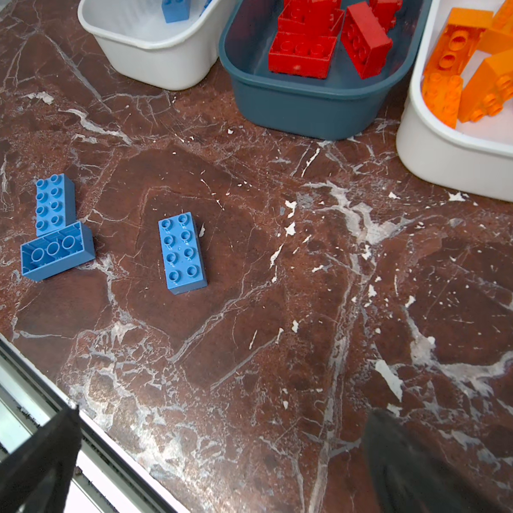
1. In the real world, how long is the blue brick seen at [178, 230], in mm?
67 mm.
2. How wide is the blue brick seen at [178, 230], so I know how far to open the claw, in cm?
3.3 cm.
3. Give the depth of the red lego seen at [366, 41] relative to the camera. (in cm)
28.0 cm.
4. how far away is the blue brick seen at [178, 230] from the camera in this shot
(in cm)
26.3 cm.
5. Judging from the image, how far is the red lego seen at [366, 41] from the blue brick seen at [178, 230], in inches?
9.9 in.
